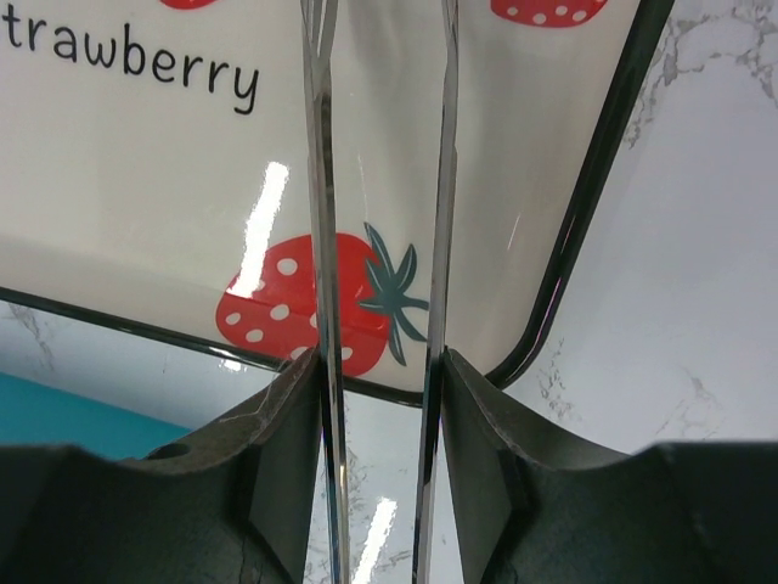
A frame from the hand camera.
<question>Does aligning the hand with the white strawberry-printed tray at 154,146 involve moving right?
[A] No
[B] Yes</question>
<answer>[A]</answer>
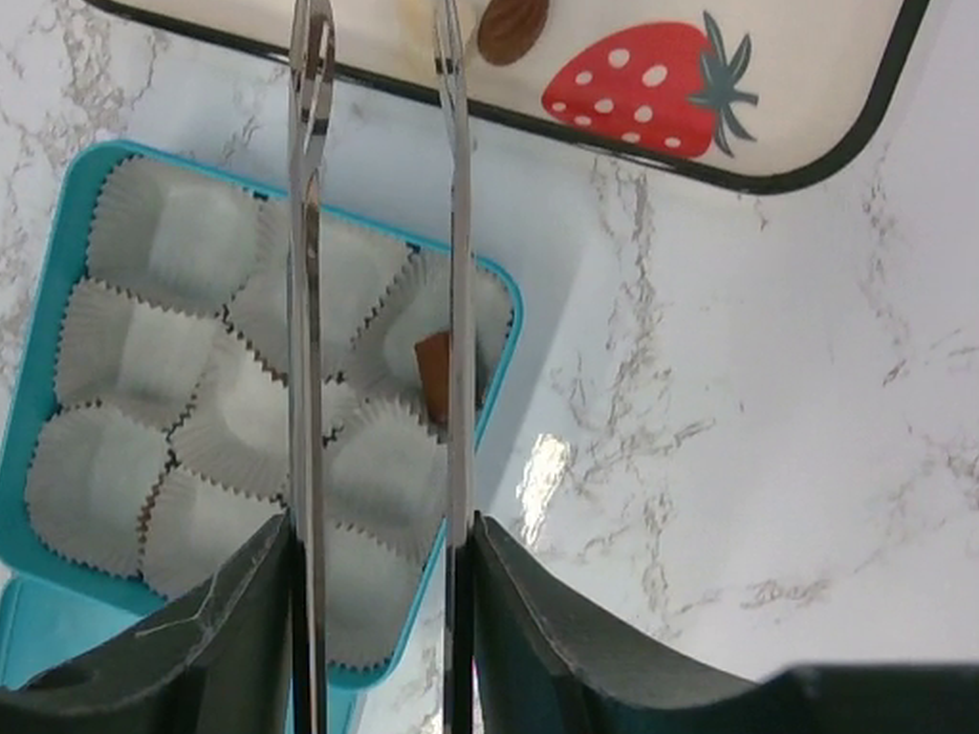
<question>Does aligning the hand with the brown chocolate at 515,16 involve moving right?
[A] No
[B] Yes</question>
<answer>[B]</answer>
